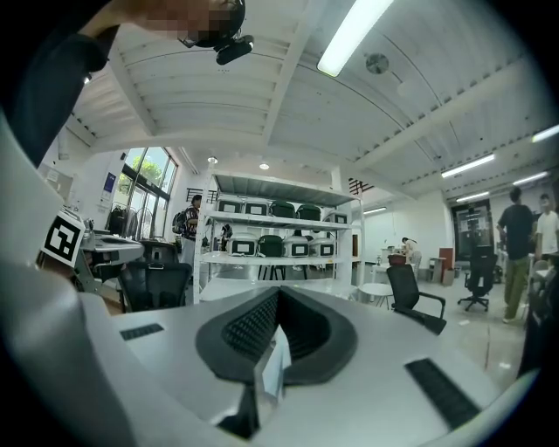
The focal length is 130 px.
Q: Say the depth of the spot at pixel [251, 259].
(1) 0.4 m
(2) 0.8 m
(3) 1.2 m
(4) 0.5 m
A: 3
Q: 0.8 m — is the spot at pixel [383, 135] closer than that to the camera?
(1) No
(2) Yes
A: 1
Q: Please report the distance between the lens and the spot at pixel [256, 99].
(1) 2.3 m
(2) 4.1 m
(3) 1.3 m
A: 3
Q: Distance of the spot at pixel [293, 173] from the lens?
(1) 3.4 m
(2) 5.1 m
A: 2
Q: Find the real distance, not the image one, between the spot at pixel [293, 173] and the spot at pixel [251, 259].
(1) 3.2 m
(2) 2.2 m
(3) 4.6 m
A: 3
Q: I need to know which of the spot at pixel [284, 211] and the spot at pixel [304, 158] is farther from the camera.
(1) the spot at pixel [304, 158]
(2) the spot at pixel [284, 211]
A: 1
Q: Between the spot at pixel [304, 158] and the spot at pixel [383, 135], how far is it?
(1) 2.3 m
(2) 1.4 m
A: 2
